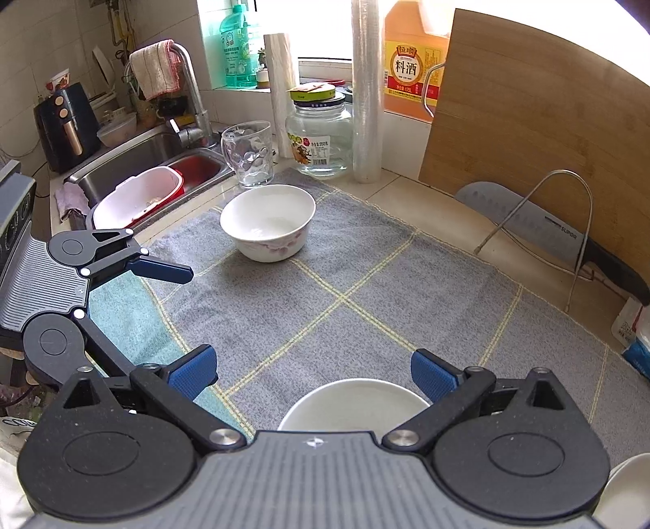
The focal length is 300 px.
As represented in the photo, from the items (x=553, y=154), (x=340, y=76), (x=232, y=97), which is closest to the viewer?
(x=553, y=154)

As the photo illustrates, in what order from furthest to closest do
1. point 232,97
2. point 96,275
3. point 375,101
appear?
point 232,97 > point 375,101 > point 96,275

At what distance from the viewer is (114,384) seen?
0.074m

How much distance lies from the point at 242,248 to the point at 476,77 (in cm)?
35.0

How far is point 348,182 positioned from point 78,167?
3.148 ft

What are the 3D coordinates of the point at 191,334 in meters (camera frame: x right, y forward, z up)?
(-0.131, 0.296, -0.058)

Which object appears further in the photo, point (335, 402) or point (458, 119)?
point (458, 119)

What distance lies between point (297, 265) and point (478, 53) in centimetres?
34.8

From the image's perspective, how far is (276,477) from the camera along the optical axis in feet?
0.136

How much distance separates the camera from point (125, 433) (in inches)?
1.90

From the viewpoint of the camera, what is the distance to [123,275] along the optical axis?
366 mm

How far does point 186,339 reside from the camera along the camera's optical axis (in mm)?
293

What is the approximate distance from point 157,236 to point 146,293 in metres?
0.123

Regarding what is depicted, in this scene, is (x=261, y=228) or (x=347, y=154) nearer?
(x=261, y=228)

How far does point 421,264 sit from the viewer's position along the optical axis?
345 millimetres

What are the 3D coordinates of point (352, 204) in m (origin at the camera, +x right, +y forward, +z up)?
(0.052, 0.422, 0.107)

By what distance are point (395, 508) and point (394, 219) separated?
0.392 m

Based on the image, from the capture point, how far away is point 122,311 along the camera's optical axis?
0.324 meters

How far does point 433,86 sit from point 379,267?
28.8cm

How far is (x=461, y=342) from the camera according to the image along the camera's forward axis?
0.885 ft

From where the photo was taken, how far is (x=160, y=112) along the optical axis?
2.746 ft

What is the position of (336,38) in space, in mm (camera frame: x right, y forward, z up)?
(47, 524, 545)

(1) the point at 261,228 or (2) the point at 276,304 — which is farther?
(1) the point at 261,228
